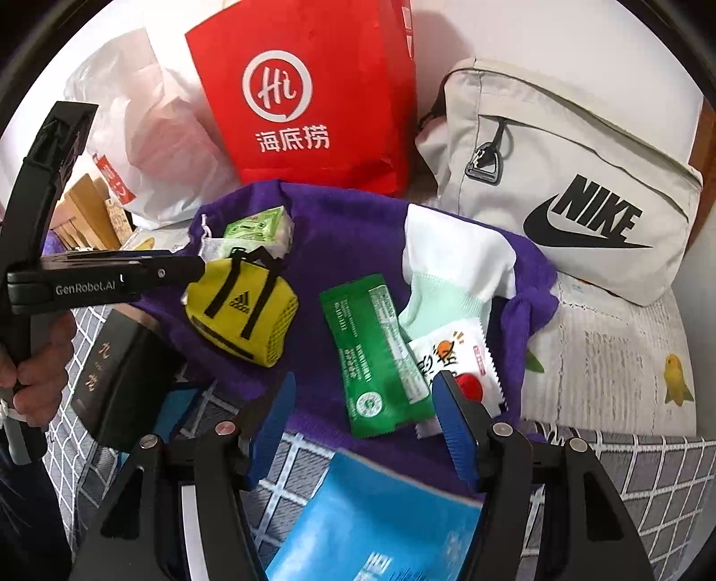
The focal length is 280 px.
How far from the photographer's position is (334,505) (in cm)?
9.9

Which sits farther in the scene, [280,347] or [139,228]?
[139,228]

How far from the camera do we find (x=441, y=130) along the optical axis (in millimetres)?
231

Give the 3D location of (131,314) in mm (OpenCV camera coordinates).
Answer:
(-198, 9, 173)

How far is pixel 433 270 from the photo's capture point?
166 mm

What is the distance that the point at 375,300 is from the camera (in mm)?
213

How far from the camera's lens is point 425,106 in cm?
27.3

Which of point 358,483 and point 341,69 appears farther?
point 341,69

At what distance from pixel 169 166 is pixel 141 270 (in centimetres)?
26.7

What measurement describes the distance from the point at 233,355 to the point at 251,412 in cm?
13.5

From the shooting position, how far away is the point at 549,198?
0.180 metres

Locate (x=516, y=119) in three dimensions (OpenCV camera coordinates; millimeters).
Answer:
(129, -157, 167)

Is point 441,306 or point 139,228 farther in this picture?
point 139,228

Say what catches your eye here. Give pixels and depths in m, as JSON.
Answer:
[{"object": "blue packet", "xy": [376, 519], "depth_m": 0.092}, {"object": "green sachet", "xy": [376, 353], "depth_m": 0.187}, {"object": "white strawberry packet", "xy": [457, 362], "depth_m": 0.153}]

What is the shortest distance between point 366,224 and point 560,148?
203 mm

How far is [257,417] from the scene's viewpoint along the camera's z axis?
7.8 centimetres

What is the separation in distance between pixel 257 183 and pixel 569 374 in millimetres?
389

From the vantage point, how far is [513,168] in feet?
0.617
